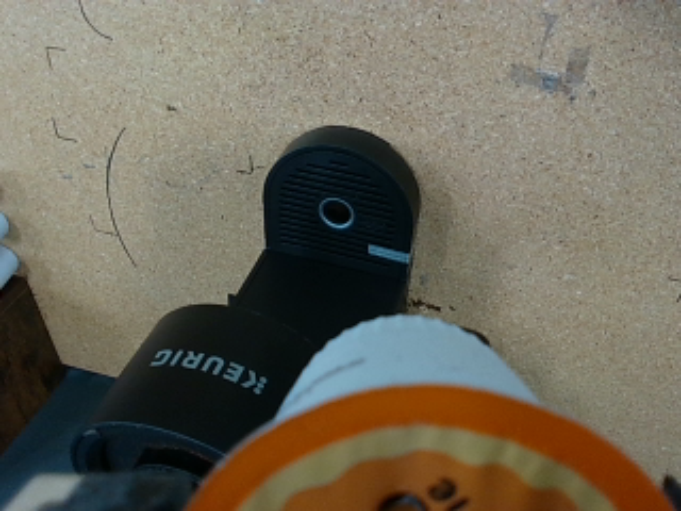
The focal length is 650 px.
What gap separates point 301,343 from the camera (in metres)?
0.329

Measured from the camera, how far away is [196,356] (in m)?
0.305

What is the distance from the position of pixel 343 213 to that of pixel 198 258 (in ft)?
0.607

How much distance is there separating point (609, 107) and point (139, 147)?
0.365 m

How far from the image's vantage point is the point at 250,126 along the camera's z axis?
1.642 ft

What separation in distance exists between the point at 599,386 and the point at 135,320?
1.532 ft

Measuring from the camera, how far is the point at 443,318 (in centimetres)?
56.7

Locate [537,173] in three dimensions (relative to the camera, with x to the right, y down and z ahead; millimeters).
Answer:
(129, -56, 455)

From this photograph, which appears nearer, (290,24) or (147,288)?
(290,24)

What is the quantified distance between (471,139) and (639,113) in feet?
0.348

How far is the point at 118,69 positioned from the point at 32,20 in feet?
0.241

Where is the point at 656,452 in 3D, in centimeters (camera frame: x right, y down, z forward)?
(27.7, 18.0, 59.5)

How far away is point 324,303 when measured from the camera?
0.488m

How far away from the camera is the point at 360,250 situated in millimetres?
506

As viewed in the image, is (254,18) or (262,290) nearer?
(254,18)

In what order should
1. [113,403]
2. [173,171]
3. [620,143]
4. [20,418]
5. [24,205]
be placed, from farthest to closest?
[20,418] → [24,205] → [173,171] → [620,143] → [113,403]

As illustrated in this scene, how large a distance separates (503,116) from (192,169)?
0.849 ft

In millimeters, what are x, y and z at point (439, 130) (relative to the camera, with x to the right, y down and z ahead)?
(61, -86, 456)

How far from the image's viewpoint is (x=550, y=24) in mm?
392

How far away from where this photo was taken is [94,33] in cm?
49.0

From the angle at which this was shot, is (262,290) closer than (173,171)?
Yes

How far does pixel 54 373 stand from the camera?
2.568ft

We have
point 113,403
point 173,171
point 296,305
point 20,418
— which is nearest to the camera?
point 113,403
